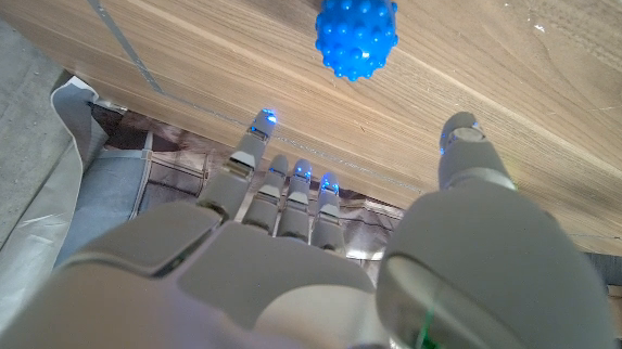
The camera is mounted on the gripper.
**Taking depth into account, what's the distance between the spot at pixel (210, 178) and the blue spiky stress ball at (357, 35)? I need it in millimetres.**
656 millimetres.

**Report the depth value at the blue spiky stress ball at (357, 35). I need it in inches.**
6.3 inches.

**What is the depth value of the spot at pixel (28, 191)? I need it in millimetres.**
582 millimetres.

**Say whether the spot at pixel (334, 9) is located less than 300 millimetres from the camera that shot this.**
Yes.

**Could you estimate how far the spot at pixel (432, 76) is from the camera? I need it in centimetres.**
24.5 centimetres.

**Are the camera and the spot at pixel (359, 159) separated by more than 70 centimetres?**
No.

